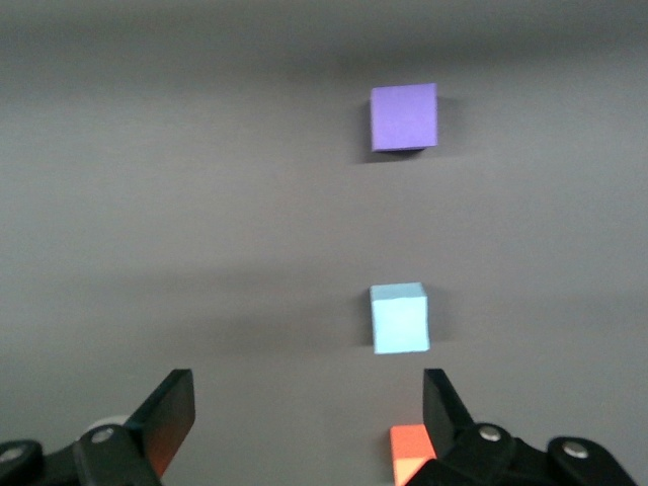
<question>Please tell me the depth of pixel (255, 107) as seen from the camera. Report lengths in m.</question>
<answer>0.45 metres</answer>
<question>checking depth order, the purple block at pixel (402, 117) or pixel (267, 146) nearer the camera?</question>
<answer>The purple block at pixel (402, 117)</answer>
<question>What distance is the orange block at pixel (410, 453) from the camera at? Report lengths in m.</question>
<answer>0.47 metres</answer>
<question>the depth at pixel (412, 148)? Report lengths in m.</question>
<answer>0.42 metres</answer>
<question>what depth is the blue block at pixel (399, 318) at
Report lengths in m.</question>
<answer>0.42 metres</answer>
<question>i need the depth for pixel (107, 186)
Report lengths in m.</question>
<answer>0.49 metres</answer>
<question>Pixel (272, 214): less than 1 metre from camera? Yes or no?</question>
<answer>Yes</answer>
